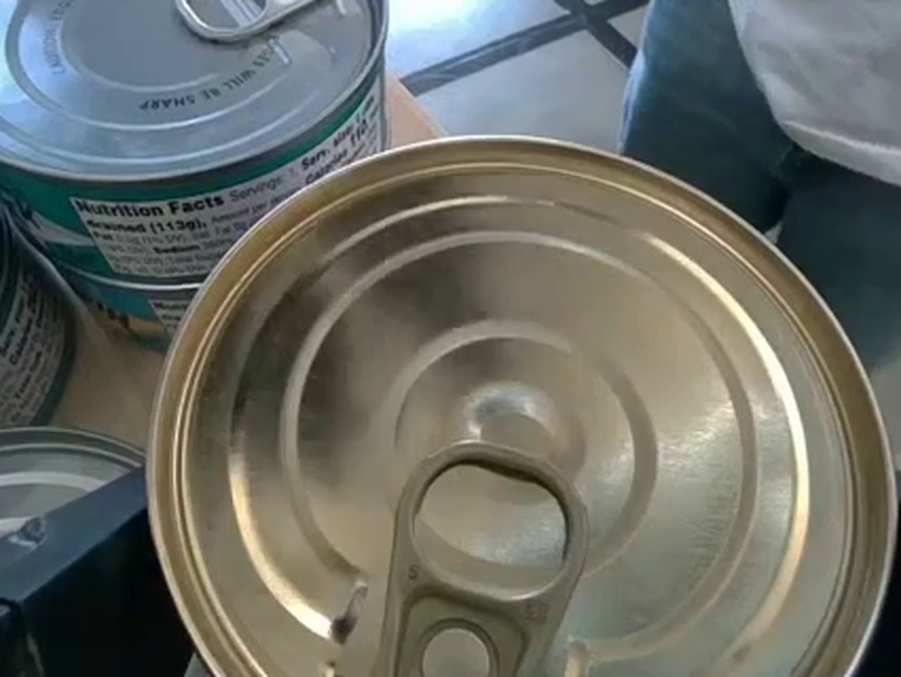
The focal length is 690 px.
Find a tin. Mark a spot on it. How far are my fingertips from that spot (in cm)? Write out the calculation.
Where the fingertips would meet: pixel (518, 472), depth ≈ 10.9 cm
Tin: pixel (521, 458), depth ≈ 8.0 cm
Forward = object depth - fingertip depth = 8.0 - 10.9 = -2.9 cm
Right of the fingertips ≈ -0.2 cm
Down from the fingertips ≈ -0.7 cm
Distance = √(forward² + right² + down²) = √((-2.9)² + (-0.2)² + (-0.7)²) = 3.0 cm
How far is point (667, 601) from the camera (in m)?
0.077
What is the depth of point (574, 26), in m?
1.612
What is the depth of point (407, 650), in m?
0.072
